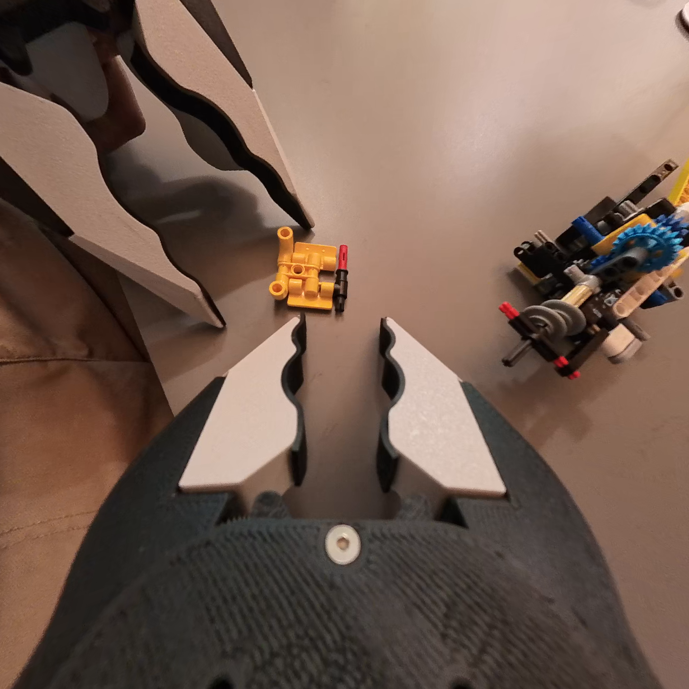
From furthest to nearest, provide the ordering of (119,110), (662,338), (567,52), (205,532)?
(567,52), (662,338), (119,110), (205,532)

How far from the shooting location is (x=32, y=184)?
0.302ft

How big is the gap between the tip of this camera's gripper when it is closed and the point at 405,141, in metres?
0.140

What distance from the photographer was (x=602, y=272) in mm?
132

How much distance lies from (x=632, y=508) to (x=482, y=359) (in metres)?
0.101

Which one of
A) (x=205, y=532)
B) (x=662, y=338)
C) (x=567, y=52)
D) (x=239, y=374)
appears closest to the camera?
(x=205, y=532)

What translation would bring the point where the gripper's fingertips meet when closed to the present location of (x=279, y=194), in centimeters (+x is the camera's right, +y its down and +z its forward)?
(-3.4, -6.4, -0.2)

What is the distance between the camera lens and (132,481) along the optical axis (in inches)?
2.49

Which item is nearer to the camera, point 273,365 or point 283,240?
point 273,365

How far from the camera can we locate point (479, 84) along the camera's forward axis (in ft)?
0.727

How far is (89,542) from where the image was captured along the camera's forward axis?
0.053 meters

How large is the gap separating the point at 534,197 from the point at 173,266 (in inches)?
8.81

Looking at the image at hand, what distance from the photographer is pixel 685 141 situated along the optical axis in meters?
0.225

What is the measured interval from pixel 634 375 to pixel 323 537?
205 millimetres

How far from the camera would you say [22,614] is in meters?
0.127

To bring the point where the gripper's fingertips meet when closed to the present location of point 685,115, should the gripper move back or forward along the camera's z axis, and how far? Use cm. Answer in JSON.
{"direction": "forward", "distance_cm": 8.0}

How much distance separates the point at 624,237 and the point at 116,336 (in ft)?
0.858

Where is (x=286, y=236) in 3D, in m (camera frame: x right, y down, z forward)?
(-0.030, -0.057, 0.152)

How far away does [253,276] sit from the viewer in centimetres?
16.1

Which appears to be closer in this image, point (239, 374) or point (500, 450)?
point (500, 450)

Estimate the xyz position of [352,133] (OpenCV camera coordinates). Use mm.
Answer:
(6, -144, 197)

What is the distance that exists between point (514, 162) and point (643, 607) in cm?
25.8

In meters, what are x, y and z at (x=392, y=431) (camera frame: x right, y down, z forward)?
(0.013, 0.023, 0.075)

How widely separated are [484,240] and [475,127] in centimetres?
9.5

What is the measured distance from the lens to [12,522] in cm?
13.3

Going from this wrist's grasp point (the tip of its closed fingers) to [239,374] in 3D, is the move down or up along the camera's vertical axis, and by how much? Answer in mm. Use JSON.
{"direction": "down", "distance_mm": 24}

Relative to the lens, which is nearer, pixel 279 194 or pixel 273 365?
pixel 273 365
